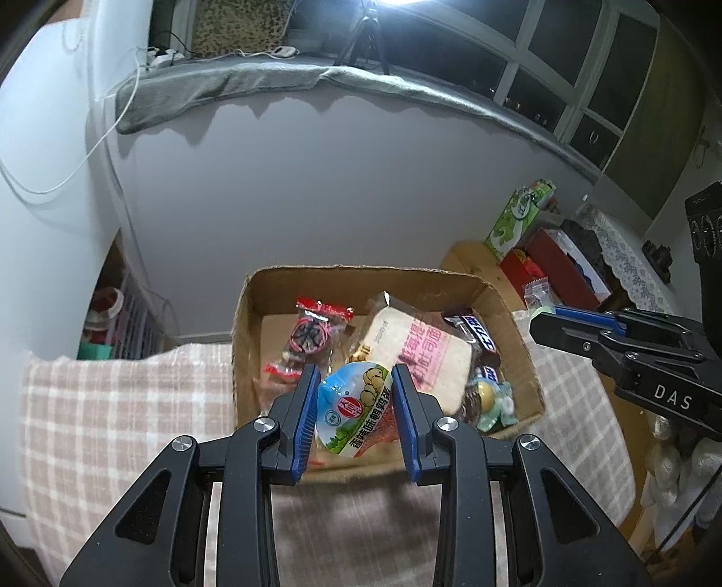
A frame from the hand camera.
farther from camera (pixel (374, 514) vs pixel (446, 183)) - Pixel (446, 183)
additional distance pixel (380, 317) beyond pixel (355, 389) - 6 in
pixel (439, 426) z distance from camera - 3 in
